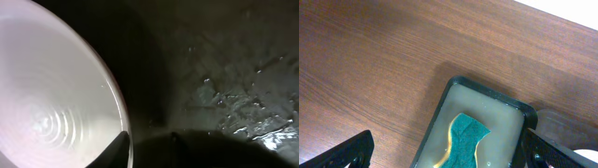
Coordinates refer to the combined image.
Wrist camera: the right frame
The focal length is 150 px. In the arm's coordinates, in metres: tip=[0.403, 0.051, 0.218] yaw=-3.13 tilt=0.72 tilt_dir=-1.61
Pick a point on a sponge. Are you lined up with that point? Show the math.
Sponge: pixel (465, 137)
Where the gripper would land if lowered straight down: (442, 128)
Error right in the image: about 0.042 m
Error up in the image: about -0.014 m
Image right, in the arm's axes = (cos(yaw), sin(yaw)) = (cos(-3.13), sin(-3.13)) = (-1.000, -0.012)
Image up, in the arm's axes = (-sin(yaw), cos(yaw)) = (0.012, -1.000)
Move = error right * image right + error up * image up = 0.042 * (-1.000, -0.012) + (-0.014) * (0.012, -1.000) = (-0.042, 0.013) m
Goal = tip + move = (0.403, 0.051) + (-0.042, 0.013) = (0.361, 0.064) m
Distance to move = sqrt((-0.042)^2 + 0.013^2) = 0.044 m
Lined up (within 0.02 m)? 0.044 >= 0.02, so no
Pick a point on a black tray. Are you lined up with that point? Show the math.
Black tray: pixel (486, 91)
Where the gripper would land if lowered straight down: (442, 128)
Error right in the image: about 0.091 m
Error up in the image: about 0.077 m
Image right, in the arm's axes = (cos(yaw), sin(yaw)) = (cos(-3.13), sin(-3.13)) = (-1.000, -0.012)
Image up, in the arm's axes = (-sin(yaw), cos(yaw)) = (0.012, -1.000)
Move = error right * image right + error up * image up = 0.091 * (-1.000, -0.012) + 0.077 * (0.012, -1.000) = (-0.090, -0.078) m
Goal = tip + move = (0.403, 0.051) + (-0.090, -0.078) = (0.313, -0.027) m
Distance to move = sqrt((-0.090)^2 + (-0.078)^2) = 0.119 m
Lined up (within 0.02 m)? 0.119 >= 0.02, so no
